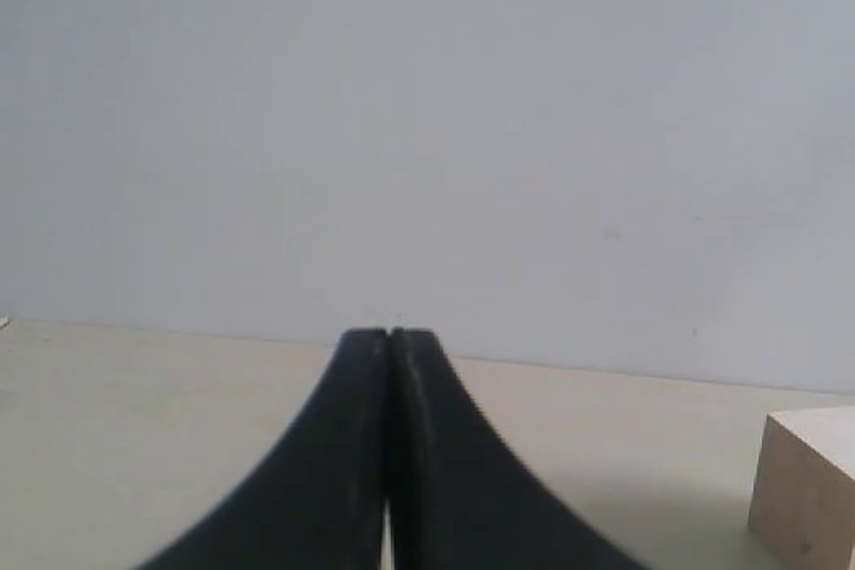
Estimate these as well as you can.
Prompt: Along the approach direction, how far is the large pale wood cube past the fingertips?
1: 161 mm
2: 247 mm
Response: 2

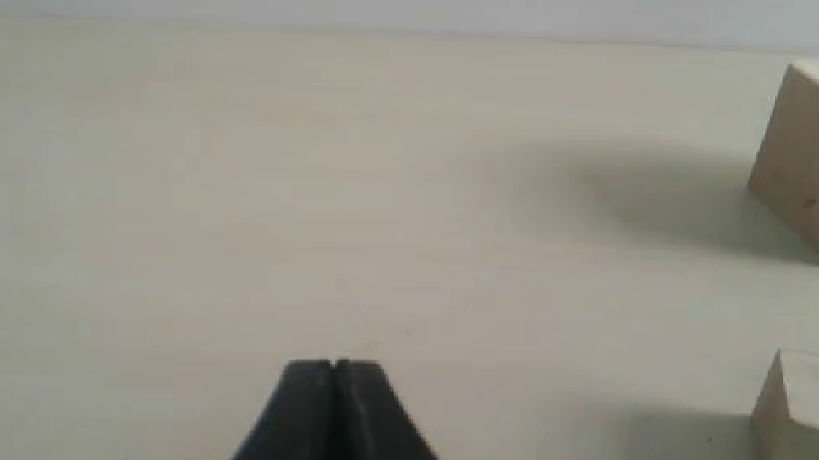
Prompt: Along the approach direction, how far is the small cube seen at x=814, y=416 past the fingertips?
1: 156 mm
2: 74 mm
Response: 1

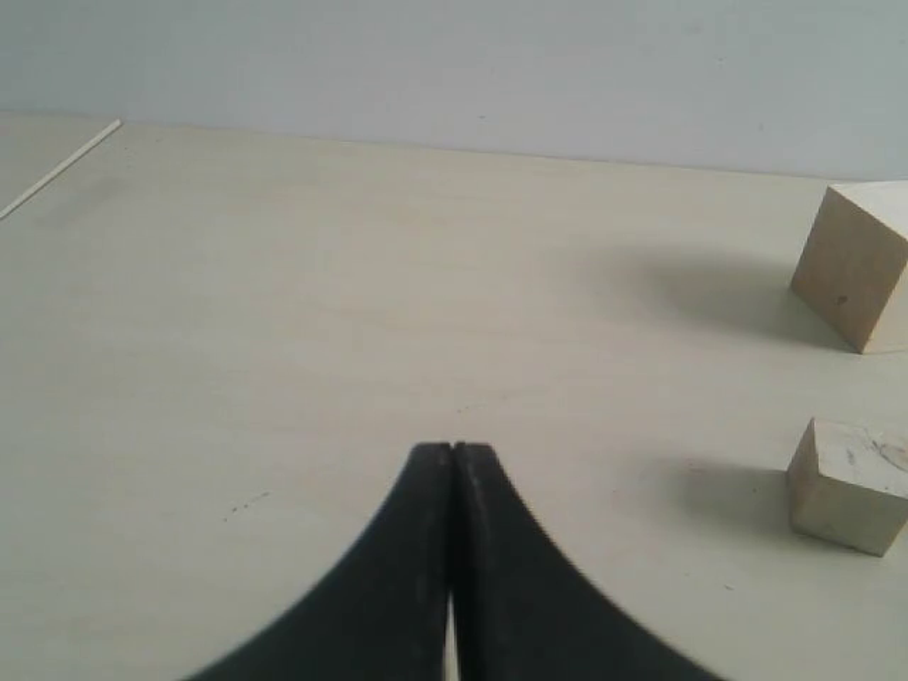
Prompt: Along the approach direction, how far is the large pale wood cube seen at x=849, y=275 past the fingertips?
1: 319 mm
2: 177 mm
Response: 1

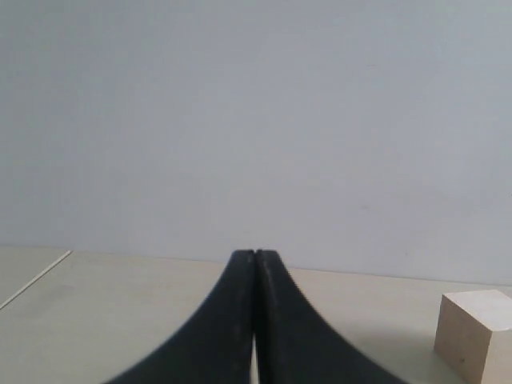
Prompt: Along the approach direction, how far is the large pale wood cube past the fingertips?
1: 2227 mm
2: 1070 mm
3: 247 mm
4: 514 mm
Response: 3

